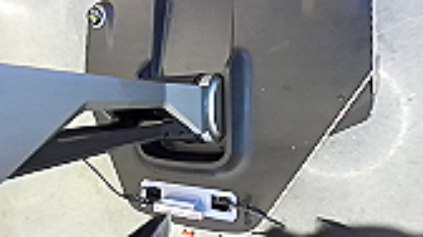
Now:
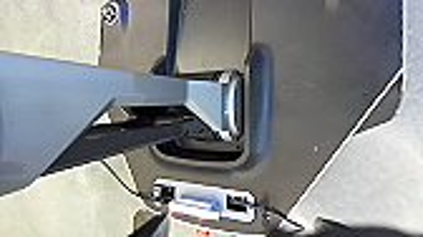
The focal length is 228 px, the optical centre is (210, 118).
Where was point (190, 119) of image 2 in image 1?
[169, 122]
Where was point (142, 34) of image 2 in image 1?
[127, 37]
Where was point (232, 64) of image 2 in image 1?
[215, 67]
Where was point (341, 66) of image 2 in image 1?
[316, 69]
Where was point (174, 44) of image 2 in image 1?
[159, 46]
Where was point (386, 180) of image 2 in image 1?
[366, 178]
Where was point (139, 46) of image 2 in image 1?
[125, 49]
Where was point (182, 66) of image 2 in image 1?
[167, 69]
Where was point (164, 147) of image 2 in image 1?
[150, 149]
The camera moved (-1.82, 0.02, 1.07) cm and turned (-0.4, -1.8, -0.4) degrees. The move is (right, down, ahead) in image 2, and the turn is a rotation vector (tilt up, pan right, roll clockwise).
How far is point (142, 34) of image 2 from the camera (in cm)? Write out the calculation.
Match in image 1: (127, 37)
Lens distortion: small
Without the rotation = (127, 37) rotated by (0.4, 1.8, 0.4) degrees = (135, 36)
Shift in x = 135 − 142 = -7 px, too small to triangulate
Depth ≈ 54.5 cm
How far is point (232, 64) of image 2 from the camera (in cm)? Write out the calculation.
Match in image 1: (215, 67)
Lens distortion: small
Without the rotation = (215, 67) rotated by (0.4, 1.8, 0.4) degrees = (223, 65)
Shift in x = 223 − 232 = -9 px, too small to triangulate
Depth ≈ 46.6 cm
